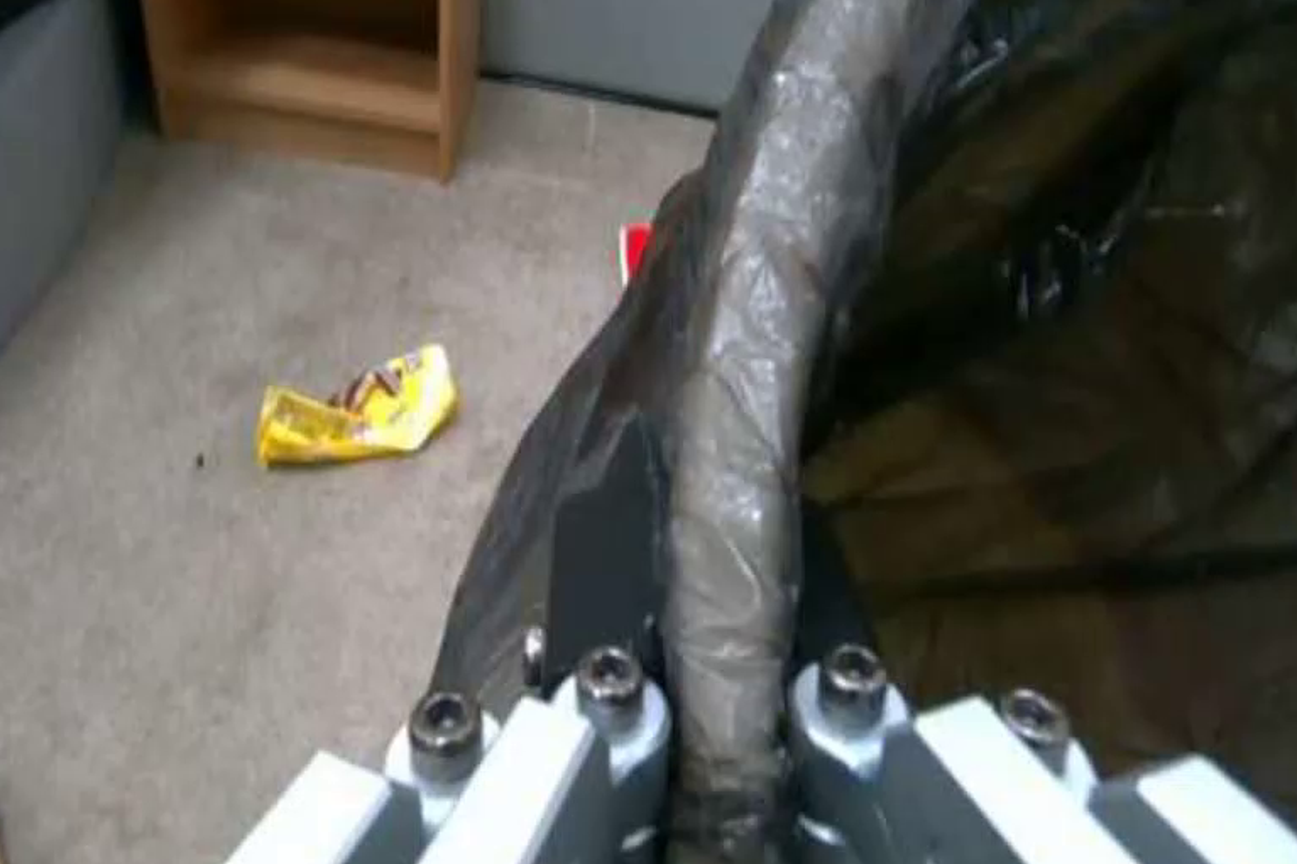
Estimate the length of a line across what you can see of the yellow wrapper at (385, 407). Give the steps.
Real size ≈ 18.4 cm
Edges: (256, 441), (456, 389)
Size in the image = √((456 - 256)² + (441 - 389)²) = 207 px
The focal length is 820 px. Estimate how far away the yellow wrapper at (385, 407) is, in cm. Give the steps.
Depth = focal length × real size / size in the image = 820 × 18.4 / 207 = 72.9 cm
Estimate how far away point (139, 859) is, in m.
0.523
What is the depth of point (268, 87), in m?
1.072
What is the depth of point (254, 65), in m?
1.106
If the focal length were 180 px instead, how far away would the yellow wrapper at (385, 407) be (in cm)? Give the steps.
Depth = focal length × real size / size in the image = 180 × 18.4 / 207 = 16.0 cm
